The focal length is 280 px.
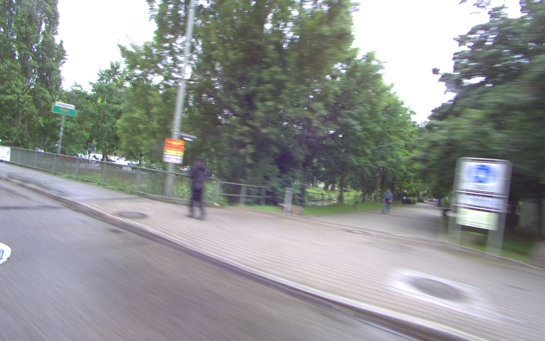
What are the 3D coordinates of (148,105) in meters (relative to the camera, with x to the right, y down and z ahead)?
(-5.91, -3.29, 13.22)

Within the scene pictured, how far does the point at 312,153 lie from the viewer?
71.8ft

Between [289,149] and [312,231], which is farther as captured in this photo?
[289,149]

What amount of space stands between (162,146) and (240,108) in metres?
3.98

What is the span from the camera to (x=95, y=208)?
7.17 meters

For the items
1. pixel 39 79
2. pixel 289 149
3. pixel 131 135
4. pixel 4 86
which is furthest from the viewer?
pixel 39 79

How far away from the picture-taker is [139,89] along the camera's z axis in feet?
43.5

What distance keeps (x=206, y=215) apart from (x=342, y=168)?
67.1 feet

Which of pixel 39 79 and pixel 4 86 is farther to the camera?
pixel 39 79

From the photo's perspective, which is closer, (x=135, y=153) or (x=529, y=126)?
(x=529, y=126)

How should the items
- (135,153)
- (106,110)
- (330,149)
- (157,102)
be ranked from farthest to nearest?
1. (135,153)
2. (106,110)
3. (330,149)
4. (157,102)

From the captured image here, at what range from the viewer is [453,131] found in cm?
1122

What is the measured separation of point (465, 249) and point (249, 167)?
9036 mm

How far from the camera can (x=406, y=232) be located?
10.6 m

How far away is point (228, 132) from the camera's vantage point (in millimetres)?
13038

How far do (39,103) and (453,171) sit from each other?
41.5 m

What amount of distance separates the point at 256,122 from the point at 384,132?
15643 mm

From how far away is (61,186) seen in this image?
9.99 meters

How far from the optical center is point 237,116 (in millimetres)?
13571

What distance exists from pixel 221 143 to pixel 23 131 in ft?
99.2

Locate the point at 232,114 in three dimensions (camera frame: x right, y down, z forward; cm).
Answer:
(-199, -293, 1354)

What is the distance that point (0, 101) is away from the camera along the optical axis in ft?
92.3

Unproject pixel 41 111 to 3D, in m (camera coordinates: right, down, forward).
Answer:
(-27.24, -7.48, 32.82)
